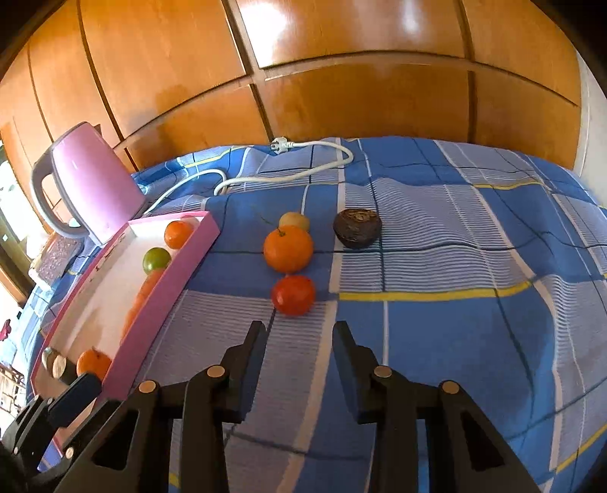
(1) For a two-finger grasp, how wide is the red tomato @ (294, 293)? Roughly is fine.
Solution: 29 mm
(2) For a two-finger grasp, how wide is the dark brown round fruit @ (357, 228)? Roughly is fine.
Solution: 41 mm
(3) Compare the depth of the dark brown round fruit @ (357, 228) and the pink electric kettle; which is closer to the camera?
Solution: the dark brown round fruit
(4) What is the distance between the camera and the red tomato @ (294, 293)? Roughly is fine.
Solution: 153 mm
